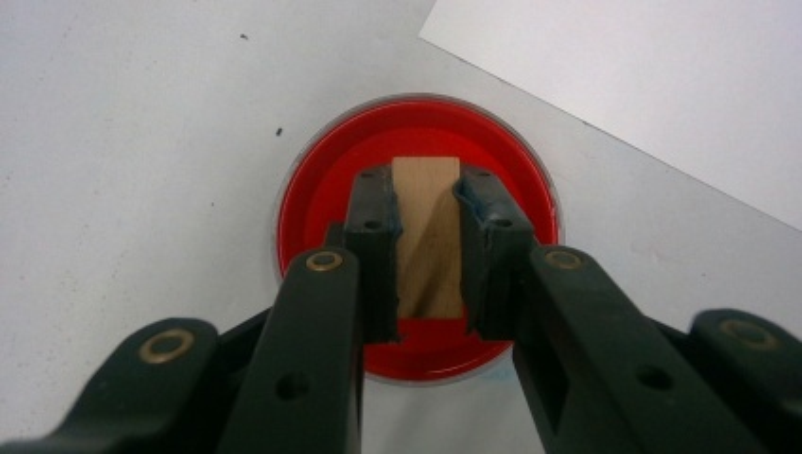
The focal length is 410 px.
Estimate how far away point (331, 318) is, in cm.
6.3
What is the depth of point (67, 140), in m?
0.131
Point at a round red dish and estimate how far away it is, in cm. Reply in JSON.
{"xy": [405, 125], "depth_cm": 11.3}
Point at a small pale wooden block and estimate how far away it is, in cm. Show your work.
Location: (424, 174)
Edge pixels: (425, 157), (429, 316)
Span in the image = √((429 - 425)² + (316 - 157)²) = 159 px
True span ≈ 3.9 cm
Distance = focal length · true span / span in the image = 410 · 3.9 / 159 = 10.1 cm
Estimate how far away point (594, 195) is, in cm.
12.1
